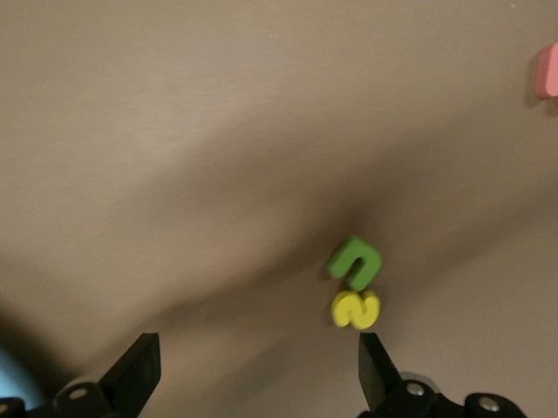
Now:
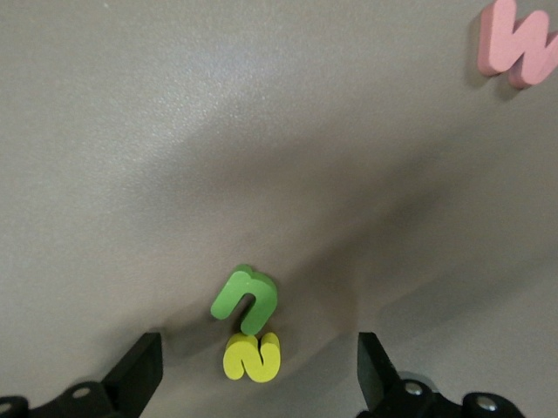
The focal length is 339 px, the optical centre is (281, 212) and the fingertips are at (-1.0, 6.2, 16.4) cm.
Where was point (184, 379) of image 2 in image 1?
[295, 327]
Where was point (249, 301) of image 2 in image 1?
[355, 265]
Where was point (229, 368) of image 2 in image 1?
[337, 318]
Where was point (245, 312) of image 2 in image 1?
[351, 273]
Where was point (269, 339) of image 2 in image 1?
[371, 294]
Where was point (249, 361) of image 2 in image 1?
[354, 312]
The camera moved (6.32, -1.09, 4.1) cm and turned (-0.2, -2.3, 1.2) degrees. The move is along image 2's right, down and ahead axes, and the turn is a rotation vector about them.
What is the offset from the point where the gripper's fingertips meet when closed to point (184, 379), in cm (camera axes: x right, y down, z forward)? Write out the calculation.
Match in image 1: (295, 327)
Lens distortion: small
Without the rotation = (295, 327) rotated by (0.2, 2.3, -1.2) degrees = (311, 326)
Parallax in x = 311 - 184 = 127 px
Pixels from centre = 311 - 281 = 30 px
Depth = (focal length * move right - pixels from centre * move ahead) / parallax = (339 * 6.32 - 30 * 4.1) / 127 = (2142.48 - 123) / 127 = 2019.48 / 127 = 15.9 cm
Right of the camera = (x - centre x) * depth / focal length = (184 - 281) * 15.9 / 339 = -4.5 cm
Down from the camera = (y - centre y) * depth / focal length = (379 - 212) * 15.9 / 339 = 7.8 cm
From the fingertips = (right, down, depth) - fingertips = (-4.5, 7.8, 15.9) - (-1.0, 6.2, 16.4) = (-3.5, 1.6, -0.5) cm
If I closed now, would that point be between the fingertips? maybe
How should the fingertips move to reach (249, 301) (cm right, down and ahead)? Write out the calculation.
Match in image 1: (355, 265)
Lens distortion: small
Without the rotation = (355, 265) rotated by (0.2, 2.3, -1.2) degrees = (370, 263)
Parallax in x = 370 - 249 = 121 px
Pixels from centre = 370 - 281 = 89 px
Depth = (focal length * move right - pixels from centre * move ahead) / parallax = (339 * 6.32 - 89 * 4.1) / 121 = (2142.48 - 364.9) / 121 = 1777.58 / 121 = 14.7 cm
Right of the camera = (x - centre x) * depth / focal length = (249 - 281) * 14.7 / 339 = -1.4 cm
Down from the camera = (y - centre y) * depth / focal length = (301 - 212) * 14.7 / 339 = 3.9 cm
From the fingertips = (right, down, depth) - fingertips = (-1.4, 3.9, 14.7) - (-1.0, 6.2, 16.4) = (-0.4, -2.3, -1.7) cm
If I closed now, would that point be between the fingertips? no
